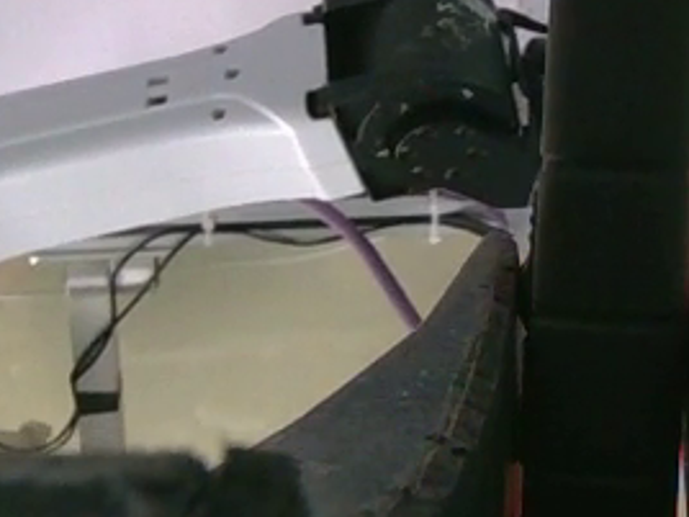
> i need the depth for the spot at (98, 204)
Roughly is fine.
Looks like 46 cm.
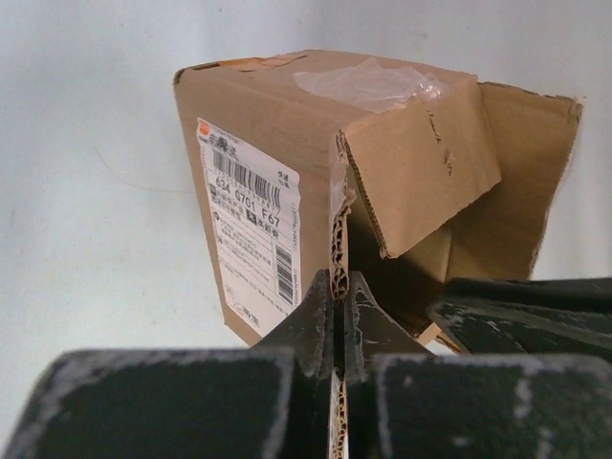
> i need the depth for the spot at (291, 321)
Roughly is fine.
Looks like 10 cm.
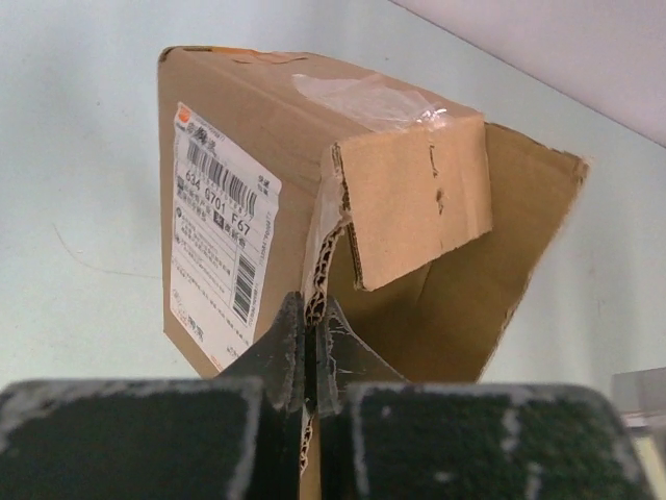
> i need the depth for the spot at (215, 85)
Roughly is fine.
Looks like 16 cm.
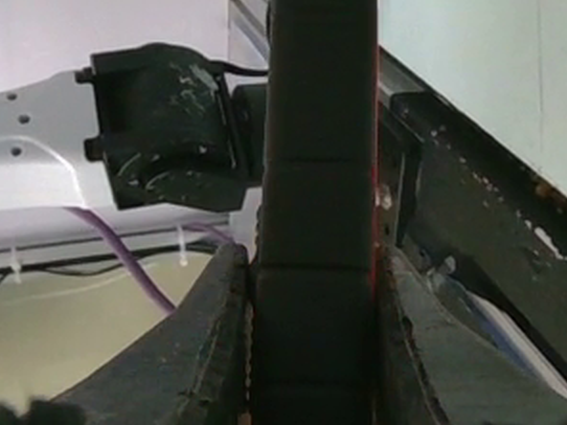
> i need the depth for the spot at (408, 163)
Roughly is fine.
Looks like 42 cm.
